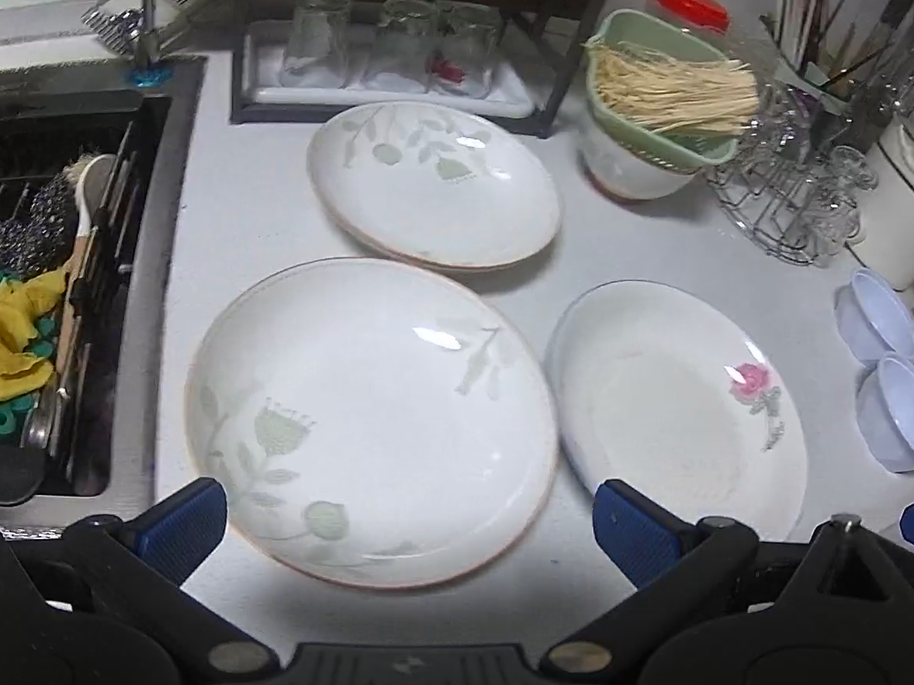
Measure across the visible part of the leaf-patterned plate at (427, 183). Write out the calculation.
True size ≈ 18.4 cm
Opposite edges: (309, 148), (559, 223)
Apparent size = √((559 - 309)² + (223 - 148)²) = 261 px
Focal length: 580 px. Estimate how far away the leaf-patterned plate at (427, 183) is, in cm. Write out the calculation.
Distance from the camera = focal length · true size / apparent size = 580 · 18.4 / 261 = 40.9 cm
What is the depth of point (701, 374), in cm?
38.2
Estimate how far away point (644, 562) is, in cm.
11.1
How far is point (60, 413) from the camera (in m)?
0.30
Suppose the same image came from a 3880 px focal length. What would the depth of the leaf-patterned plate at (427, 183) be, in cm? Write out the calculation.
Distance from the camera = focal length · true size / apparent size = 3880 · 18.4 / 261 = 273.5 cm
